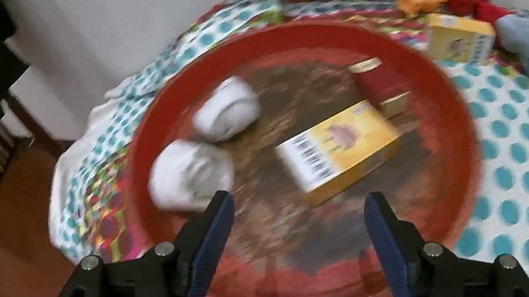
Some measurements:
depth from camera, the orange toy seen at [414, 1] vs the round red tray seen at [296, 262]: farther
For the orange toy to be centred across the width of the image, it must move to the left.
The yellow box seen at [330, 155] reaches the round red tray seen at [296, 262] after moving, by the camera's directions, 3 cm left, 8 cm down and 2 cm back.
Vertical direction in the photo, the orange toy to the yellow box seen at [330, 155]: down.
